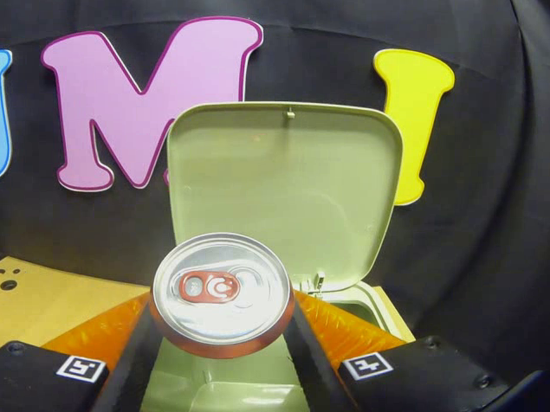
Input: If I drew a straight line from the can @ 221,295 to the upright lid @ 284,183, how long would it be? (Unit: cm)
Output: 13.9 cm
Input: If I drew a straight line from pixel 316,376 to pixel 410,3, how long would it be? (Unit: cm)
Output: 52.6 cm
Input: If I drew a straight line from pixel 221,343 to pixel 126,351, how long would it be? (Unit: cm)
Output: 3.6 cm
